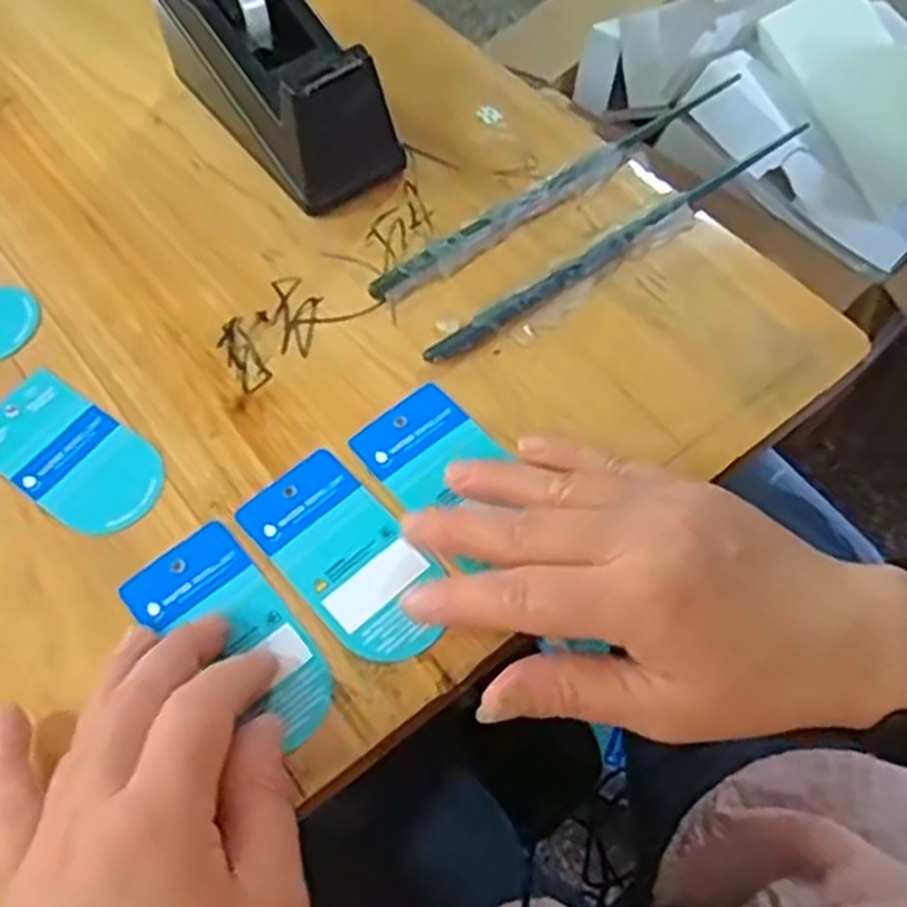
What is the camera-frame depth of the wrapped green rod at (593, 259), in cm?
40.7
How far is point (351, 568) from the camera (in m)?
0.335
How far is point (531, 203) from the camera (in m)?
0.426
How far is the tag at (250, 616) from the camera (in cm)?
32.4
